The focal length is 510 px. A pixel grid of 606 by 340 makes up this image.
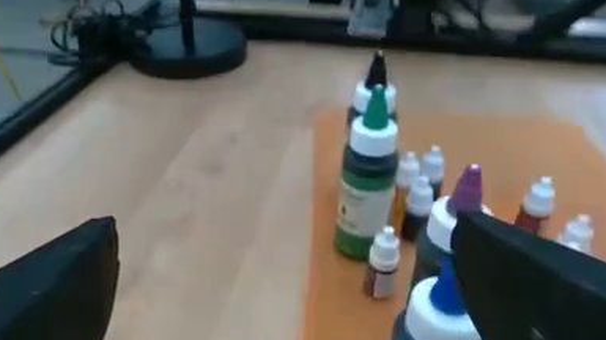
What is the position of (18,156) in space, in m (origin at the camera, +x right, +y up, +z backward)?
(-0.264, 0.012, -0.441)

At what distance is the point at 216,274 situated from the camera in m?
0.34

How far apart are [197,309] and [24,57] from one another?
9.426ft

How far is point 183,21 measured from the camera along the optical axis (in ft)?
2.00

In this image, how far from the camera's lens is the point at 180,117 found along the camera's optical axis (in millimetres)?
511

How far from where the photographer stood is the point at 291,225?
38.4 cm

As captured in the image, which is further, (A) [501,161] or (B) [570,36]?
(B) [570,36]

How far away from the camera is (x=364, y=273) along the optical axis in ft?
1.15

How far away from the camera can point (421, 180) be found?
0.36 m

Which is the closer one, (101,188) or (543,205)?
(543,205)

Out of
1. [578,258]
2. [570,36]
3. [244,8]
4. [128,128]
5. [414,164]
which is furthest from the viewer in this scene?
[244,8]

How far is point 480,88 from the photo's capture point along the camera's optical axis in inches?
23.05

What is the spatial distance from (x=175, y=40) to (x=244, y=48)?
0.09m

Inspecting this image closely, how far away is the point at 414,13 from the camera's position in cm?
66.6

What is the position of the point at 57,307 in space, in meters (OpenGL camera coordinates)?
(-0.037, -0.021, -0.074)

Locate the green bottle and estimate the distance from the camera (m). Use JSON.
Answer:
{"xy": [370, 186], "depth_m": 0.325}

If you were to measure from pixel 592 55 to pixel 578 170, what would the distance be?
1.047 ft

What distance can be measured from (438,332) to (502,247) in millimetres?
118
